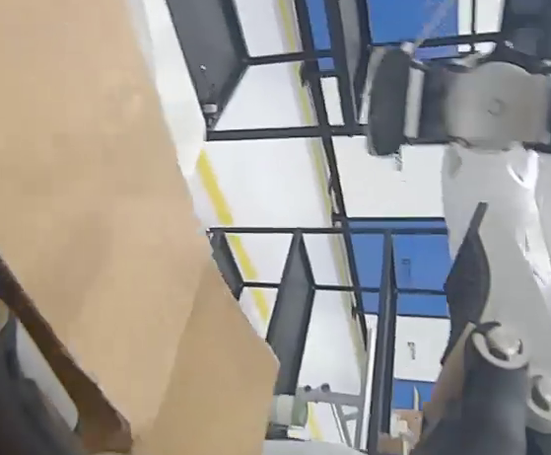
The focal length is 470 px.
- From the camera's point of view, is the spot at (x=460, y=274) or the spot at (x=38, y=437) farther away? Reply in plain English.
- My answer is the spot at (x=460, y=274).
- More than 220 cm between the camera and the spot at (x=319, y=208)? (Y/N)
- Y
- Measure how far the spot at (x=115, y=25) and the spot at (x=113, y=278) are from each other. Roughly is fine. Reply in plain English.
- Roughly 10 cm in a straight line.
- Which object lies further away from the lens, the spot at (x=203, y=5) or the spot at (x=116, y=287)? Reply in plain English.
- The spot at (x=203, y=5) is farther.
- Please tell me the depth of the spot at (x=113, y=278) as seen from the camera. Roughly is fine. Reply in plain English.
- Somewhere near 18 cm.
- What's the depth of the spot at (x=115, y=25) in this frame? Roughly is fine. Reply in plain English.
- Maybe 18 cm.
